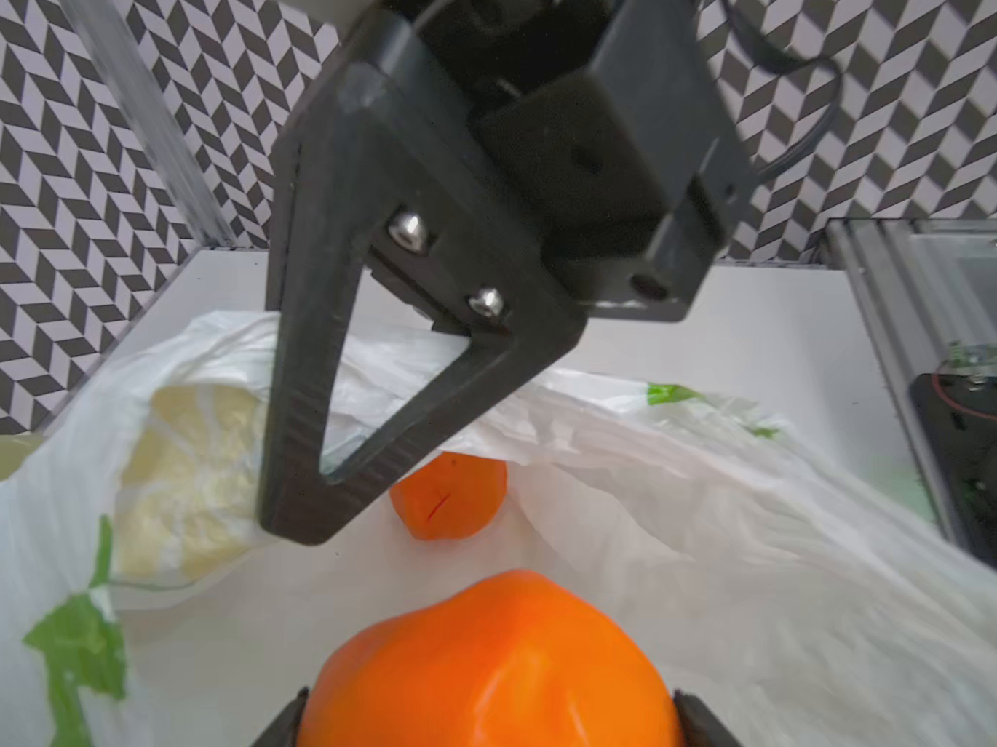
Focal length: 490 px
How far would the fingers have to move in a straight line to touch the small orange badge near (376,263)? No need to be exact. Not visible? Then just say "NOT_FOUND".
NOT_FOUND

